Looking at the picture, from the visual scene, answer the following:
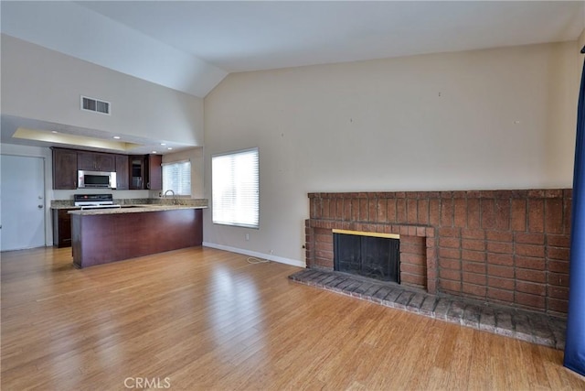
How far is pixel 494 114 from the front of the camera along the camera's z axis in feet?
9.78

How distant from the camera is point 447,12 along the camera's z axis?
252 cm

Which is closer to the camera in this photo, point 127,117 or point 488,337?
point 488,337

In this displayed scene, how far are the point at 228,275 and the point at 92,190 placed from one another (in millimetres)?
5349

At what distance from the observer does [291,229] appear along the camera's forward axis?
461 cm

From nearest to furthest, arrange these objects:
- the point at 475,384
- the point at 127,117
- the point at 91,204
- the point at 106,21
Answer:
the point at 475,384 → the point at 106,21 → the point at 127,117 → the point at 91,204

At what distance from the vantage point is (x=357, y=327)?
257cm

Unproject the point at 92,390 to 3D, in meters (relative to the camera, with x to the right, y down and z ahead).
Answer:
(-1.30, 1.27, 1.77)

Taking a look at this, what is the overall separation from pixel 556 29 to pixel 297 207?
3563 millimetres

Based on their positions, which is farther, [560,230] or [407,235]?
[407,235]

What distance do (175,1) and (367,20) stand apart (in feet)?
6.78

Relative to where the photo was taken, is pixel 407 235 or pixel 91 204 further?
pixel 91 204

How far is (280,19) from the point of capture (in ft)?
10.0

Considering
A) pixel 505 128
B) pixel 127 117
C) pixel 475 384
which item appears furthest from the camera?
pixel 127 117

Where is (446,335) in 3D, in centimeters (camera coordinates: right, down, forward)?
(137, 124, 241)

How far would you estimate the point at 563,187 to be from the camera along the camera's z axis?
271 cm

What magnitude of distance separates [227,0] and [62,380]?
11.6 ft

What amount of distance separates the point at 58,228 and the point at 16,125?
2.90m

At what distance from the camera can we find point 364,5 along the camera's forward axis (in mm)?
2586

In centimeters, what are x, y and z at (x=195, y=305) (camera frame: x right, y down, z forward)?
(-110, 124, 307)

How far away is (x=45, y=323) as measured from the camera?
2.66 m

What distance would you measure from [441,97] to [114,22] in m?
4.39

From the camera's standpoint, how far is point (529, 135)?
2.84m
